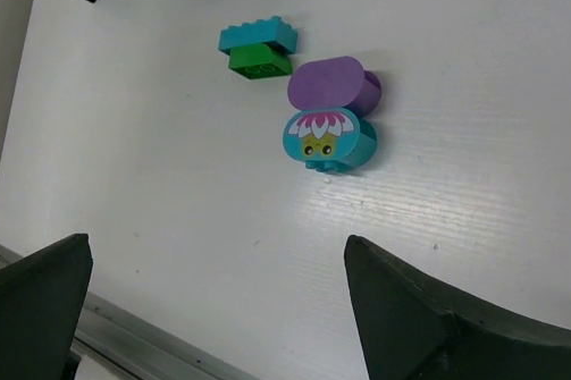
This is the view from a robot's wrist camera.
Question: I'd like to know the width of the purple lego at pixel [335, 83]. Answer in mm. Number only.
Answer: 37

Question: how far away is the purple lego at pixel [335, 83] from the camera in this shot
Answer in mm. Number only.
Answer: 321

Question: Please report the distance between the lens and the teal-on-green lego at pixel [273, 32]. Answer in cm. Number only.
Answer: 36.6

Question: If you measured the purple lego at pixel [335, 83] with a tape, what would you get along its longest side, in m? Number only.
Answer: 0.068

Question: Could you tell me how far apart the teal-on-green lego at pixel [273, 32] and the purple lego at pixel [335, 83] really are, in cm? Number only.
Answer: 8.0

